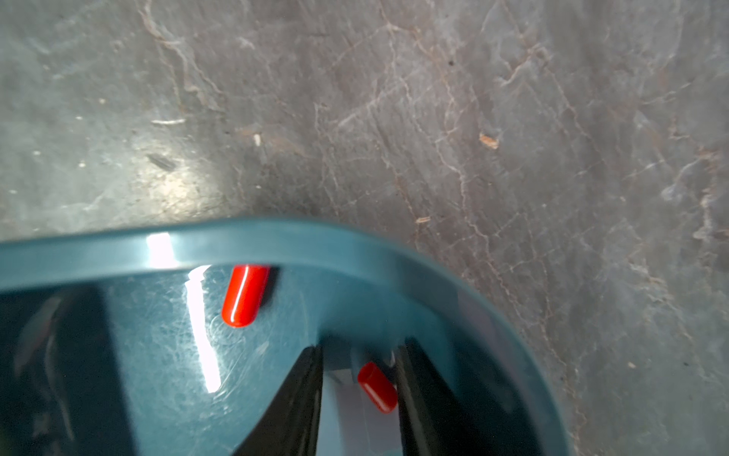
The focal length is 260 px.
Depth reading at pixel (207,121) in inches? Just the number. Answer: 3.7
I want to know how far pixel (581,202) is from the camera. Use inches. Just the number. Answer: 4.2
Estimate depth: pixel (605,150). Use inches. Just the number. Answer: 4.2
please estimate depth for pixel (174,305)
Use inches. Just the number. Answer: 3.8
